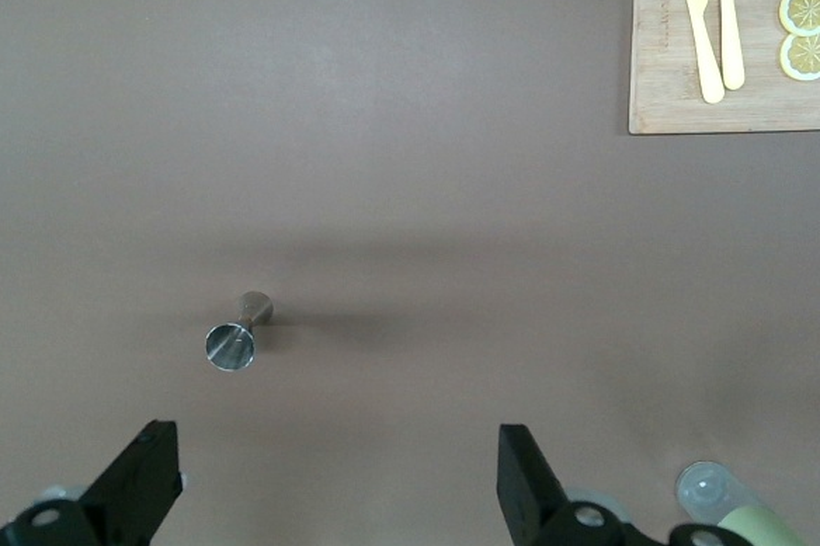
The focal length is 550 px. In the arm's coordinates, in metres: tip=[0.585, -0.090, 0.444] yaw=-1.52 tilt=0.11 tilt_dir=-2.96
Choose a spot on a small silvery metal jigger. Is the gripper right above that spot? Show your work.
Small silvery metal jigger: at (228, 343)
Where the gripper would land: (360, 202)
Gap right in the image ≈ -0.128 m
Gap up in the image ≈ -0.117 m
Image right, in the arm's axes = (cos(yaw), sin(yaw)) = (cos(-1.52), sin(-1.52)) = (0.051, -0.999)
Image up, in the arm's axes = (-sin(yaw), cos(yaw)) = (0.999, 0.051)
Move = gap right · image right + gap up · image up = -0.128 · (0.051, -0.999) + (-0.117) · (0.999, 0.051) = (-0.123, 0.122) m
Goal = tip + move = (0.585, -0.090) + (-0.123, 0.122) = (0.462, 0.032) m
Length of the move = √((-0.123)² + 0.122²) = 0.173 m
Lined up (within 0.02 m)? 0.173 ≥ 0.02, so no
